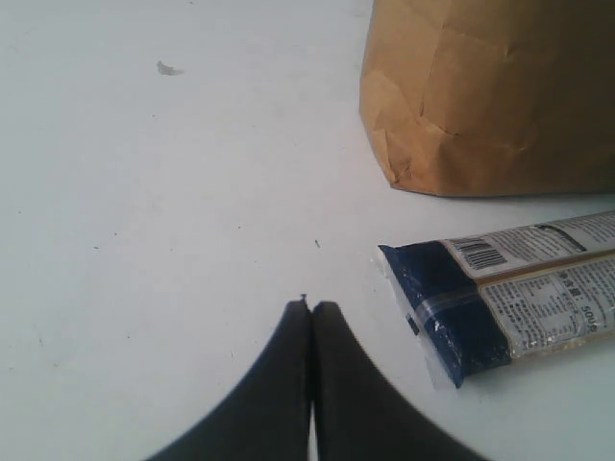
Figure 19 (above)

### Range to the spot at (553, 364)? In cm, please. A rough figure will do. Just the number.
27

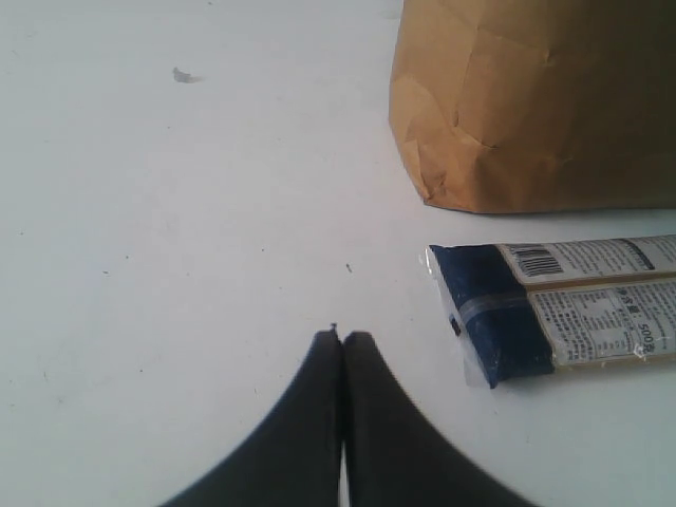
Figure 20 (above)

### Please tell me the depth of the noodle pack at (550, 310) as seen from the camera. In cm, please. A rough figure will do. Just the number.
27

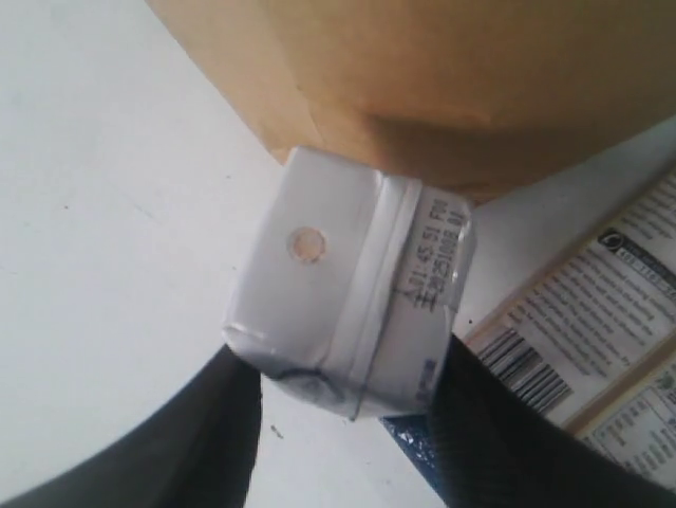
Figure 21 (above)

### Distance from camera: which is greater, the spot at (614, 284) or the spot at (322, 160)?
spot at (614, 284)

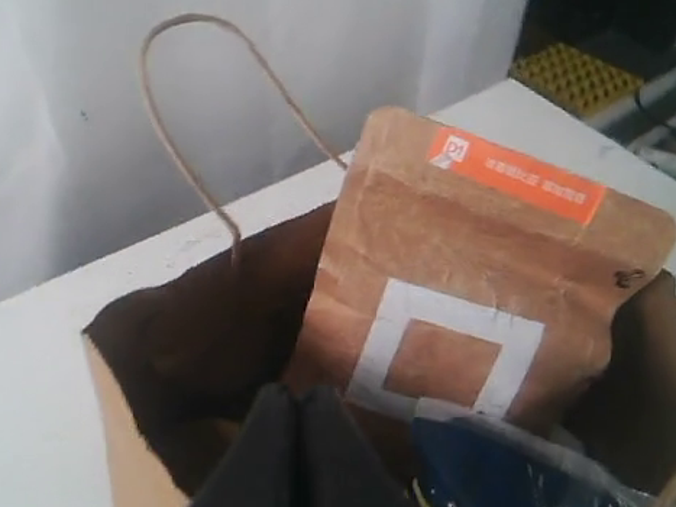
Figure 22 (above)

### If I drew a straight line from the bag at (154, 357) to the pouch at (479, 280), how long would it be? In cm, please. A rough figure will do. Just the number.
14

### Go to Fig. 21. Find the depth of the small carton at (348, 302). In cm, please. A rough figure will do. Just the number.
9

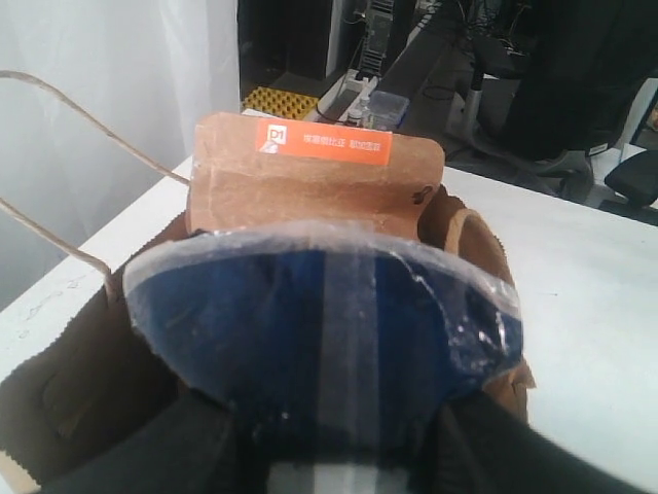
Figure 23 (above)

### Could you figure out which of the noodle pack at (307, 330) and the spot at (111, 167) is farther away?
spot at (111, 167)

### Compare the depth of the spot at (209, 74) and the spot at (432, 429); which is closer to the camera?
spot at (432, 429)

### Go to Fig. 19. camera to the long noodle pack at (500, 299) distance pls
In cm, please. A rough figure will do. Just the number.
27

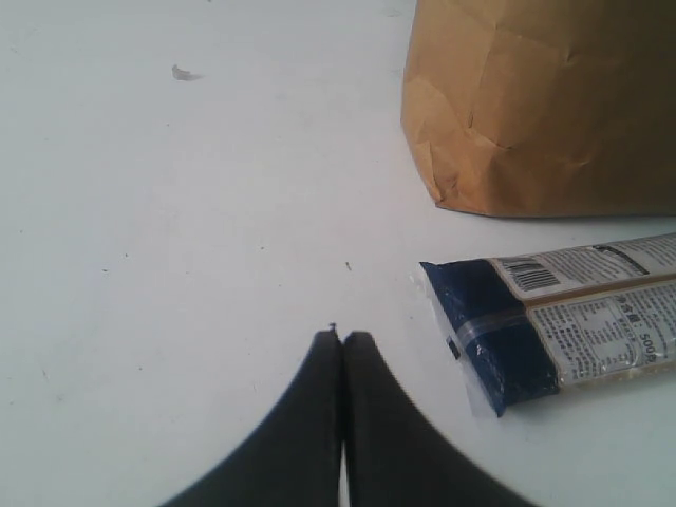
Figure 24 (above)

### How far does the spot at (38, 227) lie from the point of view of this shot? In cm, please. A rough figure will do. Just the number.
32

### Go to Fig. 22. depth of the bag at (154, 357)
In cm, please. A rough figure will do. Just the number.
29

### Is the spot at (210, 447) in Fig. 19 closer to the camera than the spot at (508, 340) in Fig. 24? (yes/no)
Yes.

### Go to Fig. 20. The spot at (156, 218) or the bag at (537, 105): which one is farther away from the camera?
spot at (156, 218)

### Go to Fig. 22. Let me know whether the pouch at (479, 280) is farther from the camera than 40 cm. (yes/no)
No.

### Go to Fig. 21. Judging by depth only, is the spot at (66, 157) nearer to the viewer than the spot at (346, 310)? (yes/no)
No.

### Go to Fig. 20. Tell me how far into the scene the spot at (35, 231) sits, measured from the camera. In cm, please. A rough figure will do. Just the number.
33

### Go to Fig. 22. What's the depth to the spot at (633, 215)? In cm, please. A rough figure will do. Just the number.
27

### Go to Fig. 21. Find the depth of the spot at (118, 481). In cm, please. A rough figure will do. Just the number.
6

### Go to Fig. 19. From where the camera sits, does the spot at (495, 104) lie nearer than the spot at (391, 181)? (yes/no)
Yes.

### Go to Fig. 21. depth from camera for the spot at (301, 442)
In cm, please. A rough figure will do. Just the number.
23

